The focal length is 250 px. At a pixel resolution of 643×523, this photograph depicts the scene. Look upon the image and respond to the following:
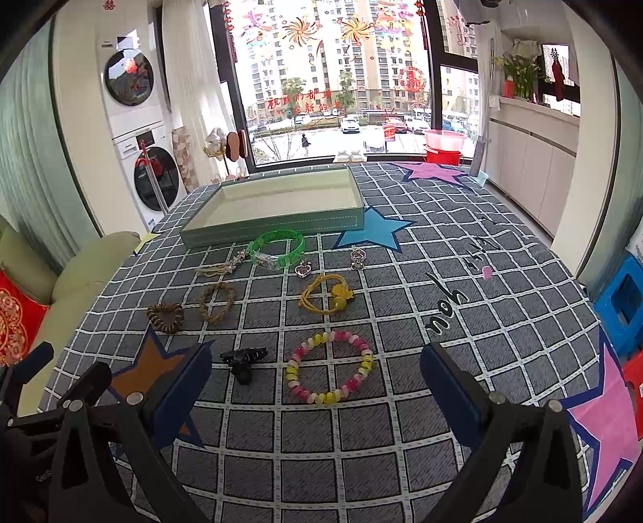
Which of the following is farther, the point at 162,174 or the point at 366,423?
the point at 162,174

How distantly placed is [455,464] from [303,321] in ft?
0.61

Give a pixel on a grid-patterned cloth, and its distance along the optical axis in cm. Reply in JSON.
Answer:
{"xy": [402, 314], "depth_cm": 22.4}

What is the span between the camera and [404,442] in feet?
0.45

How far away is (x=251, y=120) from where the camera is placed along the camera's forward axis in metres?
1.88

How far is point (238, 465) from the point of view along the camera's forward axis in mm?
134

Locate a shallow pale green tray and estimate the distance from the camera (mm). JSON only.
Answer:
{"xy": [273, 227], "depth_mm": 344}

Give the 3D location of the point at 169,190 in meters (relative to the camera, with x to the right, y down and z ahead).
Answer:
(-1.127, -0.652, 1.606)

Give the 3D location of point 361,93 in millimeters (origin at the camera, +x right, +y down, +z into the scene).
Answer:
(403, -1549, 1666)

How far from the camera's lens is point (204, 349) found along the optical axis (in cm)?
9.8

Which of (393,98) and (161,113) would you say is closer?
(161,113)

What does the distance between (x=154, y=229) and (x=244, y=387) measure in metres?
0.46

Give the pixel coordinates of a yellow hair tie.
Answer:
[326,299]

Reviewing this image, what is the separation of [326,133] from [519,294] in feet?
7.10

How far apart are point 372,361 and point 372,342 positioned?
0.077 ft

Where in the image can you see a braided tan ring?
(216,302)

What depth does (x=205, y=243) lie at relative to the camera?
36.7 cm

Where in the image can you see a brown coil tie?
(165, 317)

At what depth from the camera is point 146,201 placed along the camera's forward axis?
1.35 meters

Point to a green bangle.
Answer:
(277, 250)

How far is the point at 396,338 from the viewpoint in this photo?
20.5cm

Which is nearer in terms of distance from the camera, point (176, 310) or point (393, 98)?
point (176, 310)

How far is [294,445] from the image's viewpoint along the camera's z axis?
5.71 inches
